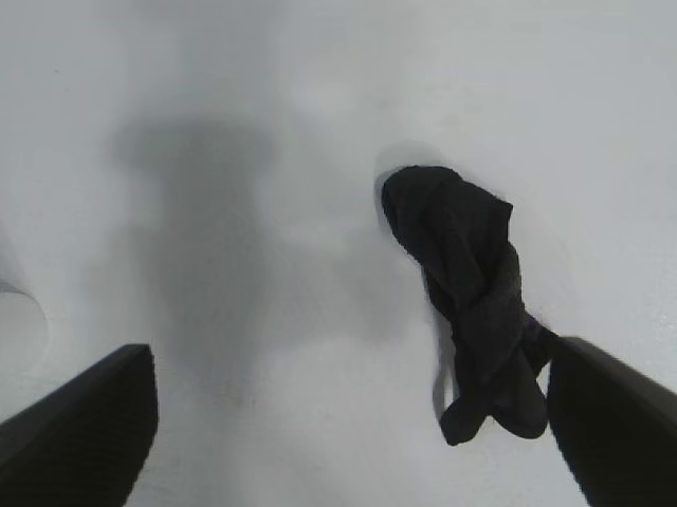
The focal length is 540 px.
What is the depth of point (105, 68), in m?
0.34
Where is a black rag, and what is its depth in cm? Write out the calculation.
Location: (450, 224)
Opposite edges: (442, 167), (512, 432)
Apparent size = sqrt((512 - 442)**2 + (432 - 167)**2) = 274 px
Actual size ~ 12.8 cm
Distance = focal length * actual size / apparent size = 540 * 12.8 / 274 = 25.2 cm
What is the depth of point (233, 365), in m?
0.30
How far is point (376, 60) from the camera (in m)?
0.30
